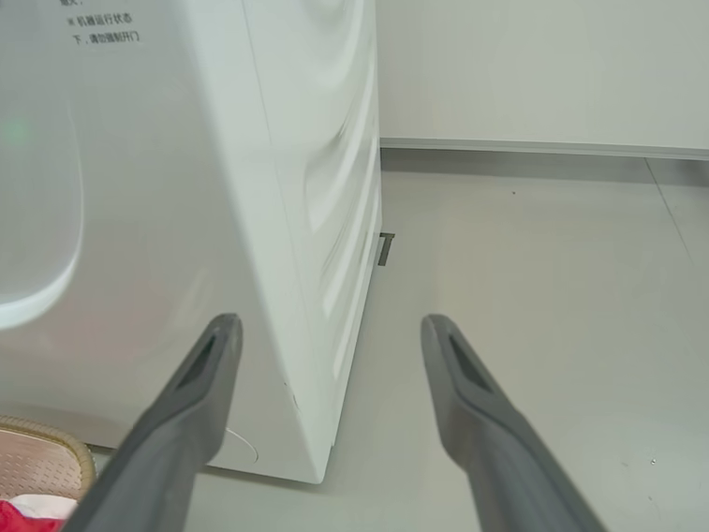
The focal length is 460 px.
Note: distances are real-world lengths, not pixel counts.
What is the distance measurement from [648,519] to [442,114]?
2.110 ft

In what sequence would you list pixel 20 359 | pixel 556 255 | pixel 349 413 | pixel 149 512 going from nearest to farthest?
pixel 149 512
pixel 20 359
pixel 349 413
pixel 556 255

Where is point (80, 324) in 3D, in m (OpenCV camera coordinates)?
(-0.198, 0.041, 0.309)

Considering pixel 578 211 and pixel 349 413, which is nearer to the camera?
pixel 349 413

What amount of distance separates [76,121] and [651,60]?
782 mm

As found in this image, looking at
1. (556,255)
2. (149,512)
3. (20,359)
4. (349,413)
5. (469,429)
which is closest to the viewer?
(149,512)

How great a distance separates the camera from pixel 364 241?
620 millimetres

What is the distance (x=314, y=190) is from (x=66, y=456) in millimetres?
317

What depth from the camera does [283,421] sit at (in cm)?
36.1

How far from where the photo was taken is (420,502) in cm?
44.8

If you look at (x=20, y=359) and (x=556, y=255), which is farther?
(x=556, y=255)

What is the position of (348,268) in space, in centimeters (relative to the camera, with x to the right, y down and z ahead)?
(-0.9, 0.2, 52.2)

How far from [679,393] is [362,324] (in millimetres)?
379

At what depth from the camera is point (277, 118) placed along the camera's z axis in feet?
0.906

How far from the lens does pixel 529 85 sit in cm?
76.9

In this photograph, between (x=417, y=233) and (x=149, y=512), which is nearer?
(x=149, y=512)

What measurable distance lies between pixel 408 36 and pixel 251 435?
2.099 ft

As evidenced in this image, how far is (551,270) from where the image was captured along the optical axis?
2.317 ft

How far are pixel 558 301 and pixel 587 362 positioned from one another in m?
0.108

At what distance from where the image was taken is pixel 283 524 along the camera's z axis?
43.3 cm

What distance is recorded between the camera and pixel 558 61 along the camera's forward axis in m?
0.741

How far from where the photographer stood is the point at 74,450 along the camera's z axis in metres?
0.337

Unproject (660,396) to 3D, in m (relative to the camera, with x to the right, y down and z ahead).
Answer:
(0.345, 0.148, 0.533)
